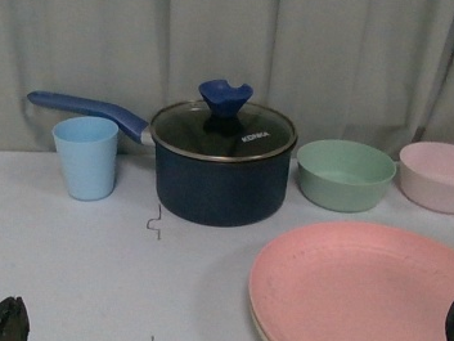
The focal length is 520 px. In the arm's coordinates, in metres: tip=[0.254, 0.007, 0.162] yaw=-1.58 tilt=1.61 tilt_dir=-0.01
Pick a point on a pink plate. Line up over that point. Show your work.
Pink plate: at (378, 309)
Where the gripper would land: below the picture
Gap right in the picture: about 0.177 m
Gap up in the picture: about 0.277 m
Picture right, in the arm's axes = (cos(yaw), sin(yaw)) = (cos(-1.58), sin(-1.58)) = (-0.009, -1.000)
Picture up, in the arm's axes = (-sin(yaw), cos(yaw)) = (1.000, -0.009)
Move = gap right * picture right + gap up * picture up = 0.177 * (-0.009, -1.000) + 0.277 * (1.000, -0.009) = (0.275, -0.179) m
New position = tip + move = (0.254, 0.007) + (0.275, -0.179) = (0.529, -0.172) m
Distance to move = sqrt(0.275^2 + (-0.179)^2) = 0.328 m
Lined up to begin with (within 0.02 m)? 0.328 >= 0.02, so no
